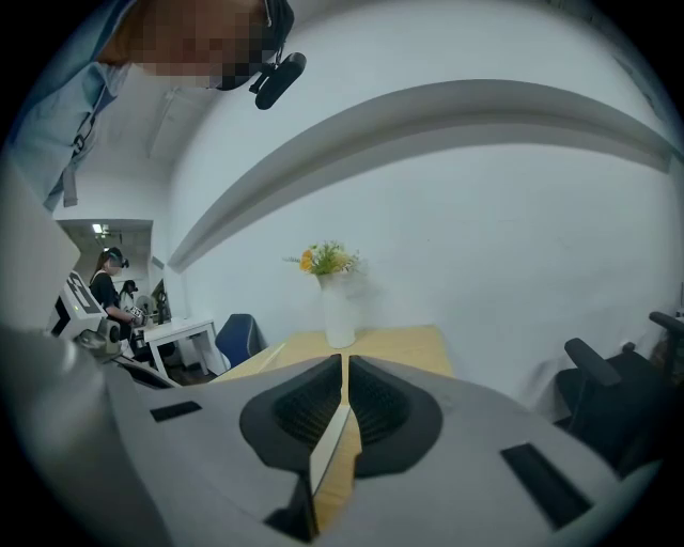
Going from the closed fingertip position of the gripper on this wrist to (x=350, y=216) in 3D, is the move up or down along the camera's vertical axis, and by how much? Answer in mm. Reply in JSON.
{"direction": "up", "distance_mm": 268}

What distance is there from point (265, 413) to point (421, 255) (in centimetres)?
54.7

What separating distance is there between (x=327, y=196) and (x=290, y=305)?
528 mm

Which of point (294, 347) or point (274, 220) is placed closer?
point (294, 347)

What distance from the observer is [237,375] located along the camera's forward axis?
381 millimetres

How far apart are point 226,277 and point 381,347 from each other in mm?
1123

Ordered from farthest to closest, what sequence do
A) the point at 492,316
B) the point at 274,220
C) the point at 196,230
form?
the point at 196,230 → the point at 274,220 → the point at 492,316

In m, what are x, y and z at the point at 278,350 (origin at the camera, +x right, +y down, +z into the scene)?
(-0.245, 0.291, 0.540)

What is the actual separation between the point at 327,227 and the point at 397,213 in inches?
10.84

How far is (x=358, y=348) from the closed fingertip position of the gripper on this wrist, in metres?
0.40

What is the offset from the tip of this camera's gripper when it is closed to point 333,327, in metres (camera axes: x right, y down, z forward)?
(-0.026, 0.119, 0.384)

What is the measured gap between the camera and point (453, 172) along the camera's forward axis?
16.90 inches

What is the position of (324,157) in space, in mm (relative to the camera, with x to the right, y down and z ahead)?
(-89, -509, 622)

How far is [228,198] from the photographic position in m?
0.75

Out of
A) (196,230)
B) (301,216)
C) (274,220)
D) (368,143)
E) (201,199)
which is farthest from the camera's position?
(196,230)

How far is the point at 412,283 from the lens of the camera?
0.52 m

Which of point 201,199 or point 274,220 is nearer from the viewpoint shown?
point 274,220

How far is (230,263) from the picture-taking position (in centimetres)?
96.5

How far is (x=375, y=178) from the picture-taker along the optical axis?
1.783ft

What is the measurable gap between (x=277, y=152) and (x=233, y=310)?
1018 millimetres

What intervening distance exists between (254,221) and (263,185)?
0.21 metres

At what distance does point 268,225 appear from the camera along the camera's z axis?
780 millimetres

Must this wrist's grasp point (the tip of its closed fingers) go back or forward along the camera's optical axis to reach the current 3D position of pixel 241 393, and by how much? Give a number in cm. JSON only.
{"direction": "back", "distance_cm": 5.6}

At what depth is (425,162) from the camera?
1.523ft

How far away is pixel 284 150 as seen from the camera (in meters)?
0.54

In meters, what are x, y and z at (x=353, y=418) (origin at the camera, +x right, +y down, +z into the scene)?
(0.014, 0.241, 0.213)

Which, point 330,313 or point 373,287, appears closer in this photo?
point 330,313
